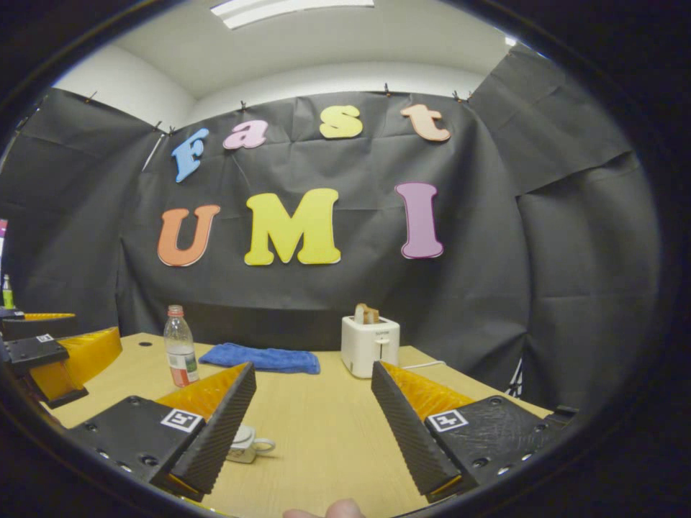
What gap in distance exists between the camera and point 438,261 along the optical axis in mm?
743

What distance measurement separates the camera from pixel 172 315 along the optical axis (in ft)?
1.027

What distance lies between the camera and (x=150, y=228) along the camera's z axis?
2.595ft

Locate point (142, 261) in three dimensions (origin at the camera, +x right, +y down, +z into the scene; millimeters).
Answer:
(-921, 4, 746)

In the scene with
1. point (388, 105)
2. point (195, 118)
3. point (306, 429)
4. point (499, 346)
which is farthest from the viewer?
point (195, 118)

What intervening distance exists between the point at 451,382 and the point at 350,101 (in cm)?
135.7

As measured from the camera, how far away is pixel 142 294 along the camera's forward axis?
73.9 centimetres

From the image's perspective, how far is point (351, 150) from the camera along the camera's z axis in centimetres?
85.6

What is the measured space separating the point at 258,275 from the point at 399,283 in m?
0.499

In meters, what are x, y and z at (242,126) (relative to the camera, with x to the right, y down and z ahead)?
(-0.505, -0.800, 0.919)

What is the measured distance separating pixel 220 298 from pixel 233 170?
63.1 centimetres

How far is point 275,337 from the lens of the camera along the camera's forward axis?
2.443ft

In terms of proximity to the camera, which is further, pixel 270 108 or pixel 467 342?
pixel 270 108

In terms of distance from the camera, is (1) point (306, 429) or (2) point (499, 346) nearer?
(1) point (306, 429)

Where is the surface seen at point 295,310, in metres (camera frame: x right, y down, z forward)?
(-0.169, 0.201, 0.754)

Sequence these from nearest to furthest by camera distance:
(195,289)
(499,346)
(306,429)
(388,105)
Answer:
(306,429) → (499,346) → (195,289) → (388,105)

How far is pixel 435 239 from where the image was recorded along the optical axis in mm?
735

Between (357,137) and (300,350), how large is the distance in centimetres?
100.3

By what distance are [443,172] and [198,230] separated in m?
1.017

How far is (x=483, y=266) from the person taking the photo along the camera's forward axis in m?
0.715

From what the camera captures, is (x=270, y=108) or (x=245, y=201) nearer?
(x=245, y=201)

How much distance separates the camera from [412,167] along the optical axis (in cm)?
80.6

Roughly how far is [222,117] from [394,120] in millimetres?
965
